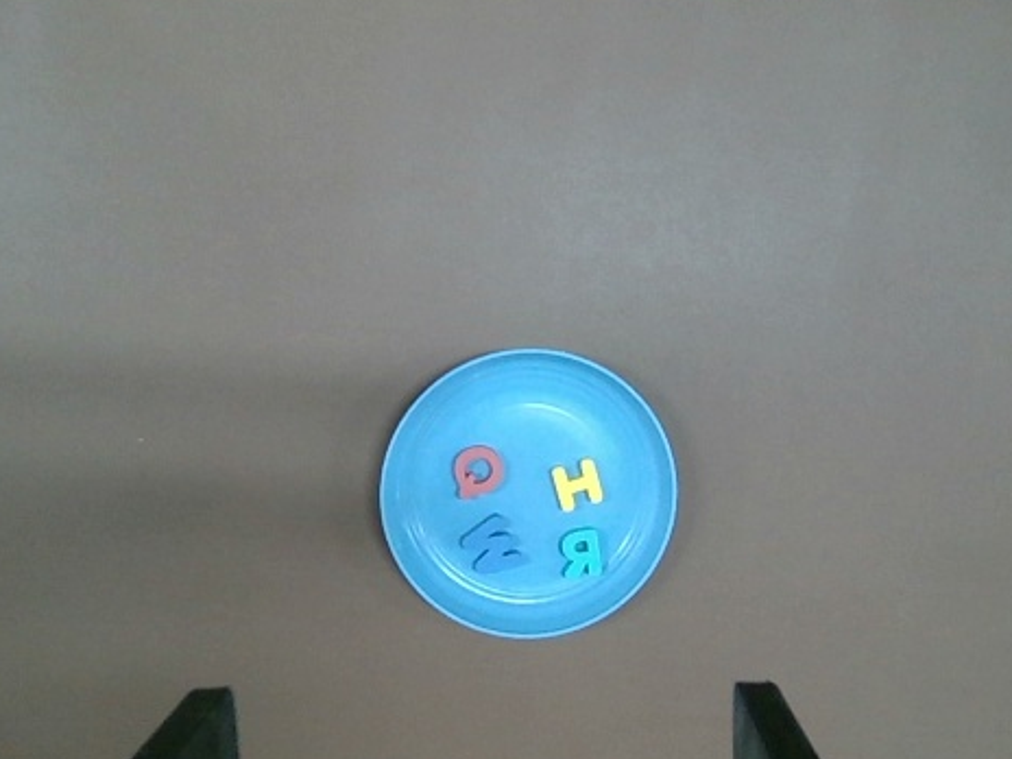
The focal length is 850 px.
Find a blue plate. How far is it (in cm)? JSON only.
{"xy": [531, 489], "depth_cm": 57.5}
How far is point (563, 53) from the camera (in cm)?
54.4
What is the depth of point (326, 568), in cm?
57.9
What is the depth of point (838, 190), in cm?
56.6
